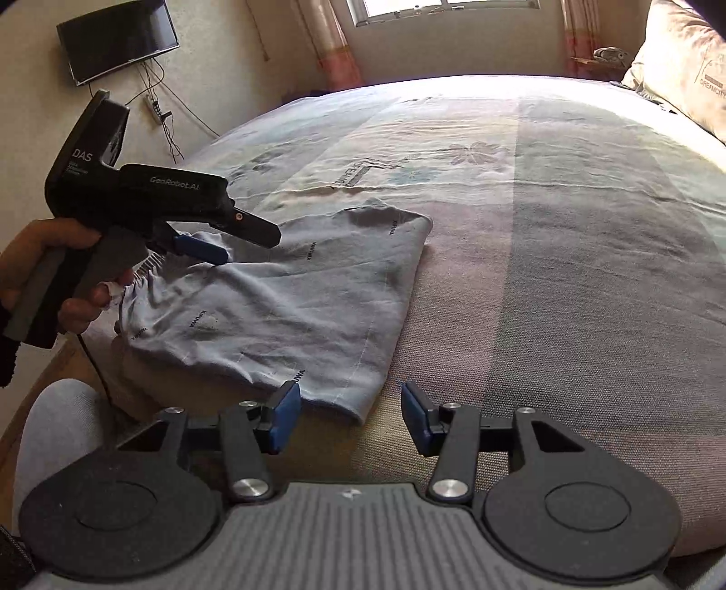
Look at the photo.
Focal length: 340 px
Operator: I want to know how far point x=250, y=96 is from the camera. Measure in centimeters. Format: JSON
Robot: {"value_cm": 208.0}
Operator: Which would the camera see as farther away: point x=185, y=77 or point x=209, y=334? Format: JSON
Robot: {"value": "point x=185, y=77"}
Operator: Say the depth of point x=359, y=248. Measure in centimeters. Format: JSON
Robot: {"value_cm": 28.8}
